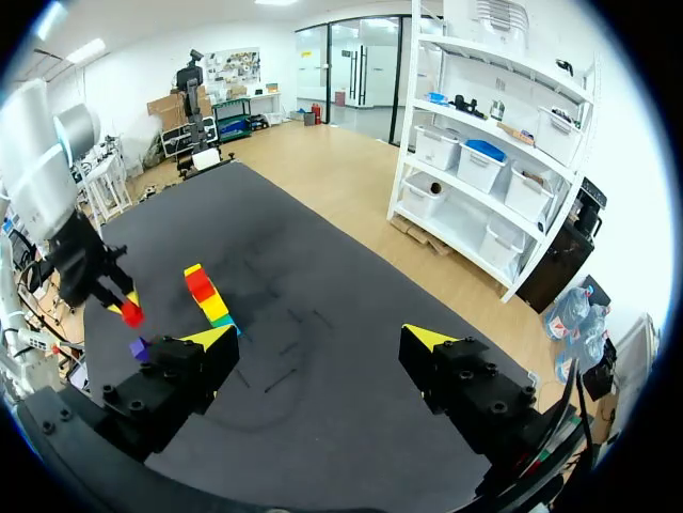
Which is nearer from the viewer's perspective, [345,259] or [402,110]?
[345,259]

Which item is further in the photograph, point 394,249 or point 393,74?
point 393,74

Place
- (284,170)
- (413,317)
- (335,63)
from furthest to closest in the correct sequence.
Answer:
1. (335,63)
2. (284,170)
3. (413,317)

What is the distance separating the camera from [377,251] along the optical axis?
1.491 meters

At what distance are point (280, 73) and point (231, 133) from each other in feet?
4.906

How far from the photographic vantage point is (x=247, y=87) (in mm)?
2872

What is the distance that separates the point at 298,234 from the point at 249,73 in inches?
149.63

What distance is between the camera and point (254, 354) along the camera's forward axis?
1.015 ft

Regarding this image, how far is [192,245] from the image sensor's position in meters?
0.479

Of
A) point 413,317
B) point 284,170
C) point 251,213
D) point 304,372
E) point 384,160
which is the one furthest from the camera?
point 384,160

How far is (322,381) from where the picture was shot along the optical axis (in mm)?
285

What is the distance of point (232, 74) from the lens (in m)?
2.541

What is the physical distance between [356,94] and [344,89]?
292 millimetres

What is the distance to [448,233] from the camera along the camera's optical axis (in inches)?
54.27

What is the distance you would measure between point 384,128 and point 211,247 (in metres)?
3.336

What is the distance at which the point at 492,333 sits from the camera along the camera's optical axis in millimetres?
997

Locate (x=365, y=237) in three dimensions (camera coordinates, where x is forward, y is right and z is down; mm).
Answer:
(1583, 270, -79)

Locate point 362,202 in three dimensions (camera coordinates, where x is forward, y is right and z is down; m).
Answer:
(1.901, 0.301, -0.399)

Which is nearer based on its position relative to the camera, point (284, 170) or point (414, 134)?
point (284, 170)

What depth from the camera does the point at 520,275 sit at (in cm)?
102.2

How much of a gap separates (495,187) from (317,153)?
212.2 cm

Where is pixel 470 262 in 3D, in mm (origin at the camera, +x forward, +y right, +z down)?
(1404, 1036, 97)

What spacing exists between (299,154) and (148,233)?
2.430 meters
